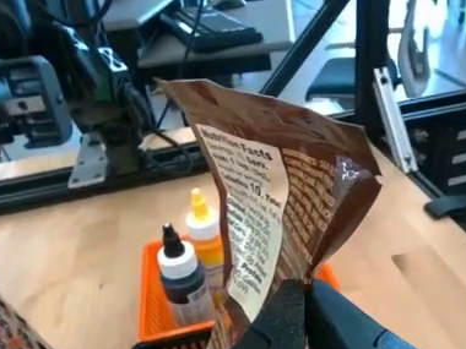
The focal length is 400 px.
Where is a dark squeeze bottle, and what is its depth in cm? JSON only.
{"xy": [183, 274], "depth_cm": 28.9}
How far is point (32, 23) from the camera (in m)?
0.359
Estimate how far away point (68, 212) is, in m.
0.530
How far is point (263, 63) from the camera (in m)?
0.886
